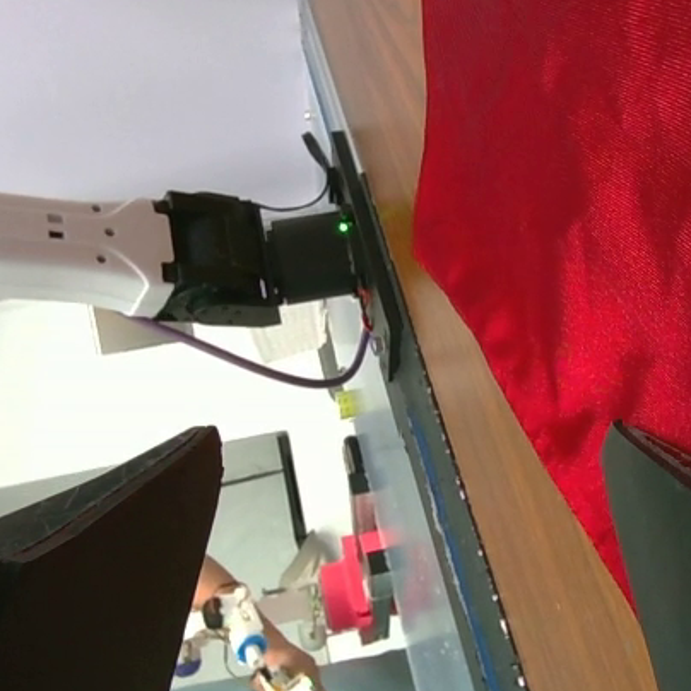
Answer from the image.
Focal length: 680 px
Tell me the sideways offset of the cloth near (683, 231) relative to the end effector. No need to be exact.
Taken left-right from the claw, the cloth near (683, 231) is located 2 inches right.
